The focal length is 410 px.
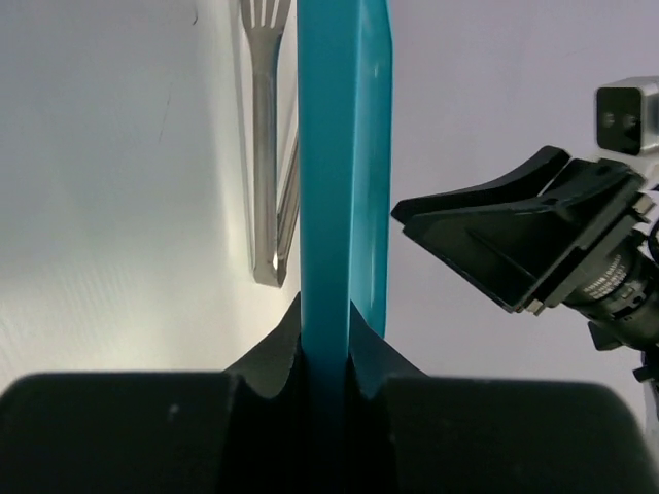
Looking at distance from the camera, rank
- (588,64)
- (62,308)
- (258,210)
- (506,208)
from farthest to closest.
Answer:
(588,64), (258,210), (506,208), (62,308)

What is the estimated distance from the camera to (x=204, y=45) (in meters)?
0.263

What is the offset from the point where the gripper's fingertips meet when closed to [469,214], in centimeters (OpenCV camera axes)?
(8.0, -3.8, 7.5)

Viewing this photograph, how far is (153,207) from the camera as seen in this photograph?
9.63 inches

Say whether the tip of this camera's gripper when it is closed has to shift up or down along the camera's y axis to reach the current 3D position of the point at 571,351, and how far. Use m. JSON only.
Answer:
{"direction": "down", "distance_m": 0.164}

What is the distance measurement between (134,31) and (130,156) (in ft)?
0.214

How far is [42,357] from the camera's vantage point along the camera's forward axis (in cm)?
19.2

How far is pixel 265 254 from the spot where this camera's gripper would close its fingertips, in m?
0.227

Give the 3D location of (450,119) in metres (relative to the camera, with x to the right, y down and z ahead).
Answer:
(0.179, -0.193, 0.601)

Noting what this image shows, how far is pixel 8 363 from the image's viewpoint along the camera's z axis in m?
0.177

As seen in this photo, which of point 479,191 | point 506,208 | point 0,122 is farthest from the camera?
point 479,191

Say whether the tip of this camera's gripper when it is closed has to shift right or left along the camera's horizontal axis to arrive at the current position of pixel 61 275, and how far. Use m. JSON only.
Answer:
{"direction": "left", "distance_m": 0.127}

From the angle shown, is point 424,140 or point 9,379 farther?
point 424,140

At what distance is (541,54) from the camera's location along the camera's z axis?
1.712ft

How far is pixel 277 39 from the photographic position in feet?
0.951

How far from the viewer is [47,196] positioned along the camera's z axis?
0.181 m

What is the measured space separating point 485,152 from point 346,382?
0.608m

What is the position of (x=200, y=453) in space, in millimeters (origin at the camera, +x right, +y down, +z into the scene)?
(-10, 15, 30)

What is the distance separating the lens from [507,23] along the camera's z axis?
519 mm

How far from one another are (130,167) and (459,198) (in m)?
0.198

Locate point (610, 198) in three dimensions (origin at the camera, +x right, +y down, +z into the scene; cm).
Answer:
(14.8, -2.7, 21.2)

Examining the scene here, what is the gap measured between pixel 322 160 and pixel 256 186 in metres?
0.279

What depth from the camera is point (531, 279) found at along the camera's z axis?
231 mm

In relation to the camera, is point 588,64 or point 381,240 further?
point 588,64

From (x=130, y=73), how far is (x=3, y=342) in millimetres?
144

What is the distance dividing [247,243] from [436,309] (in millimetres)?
515
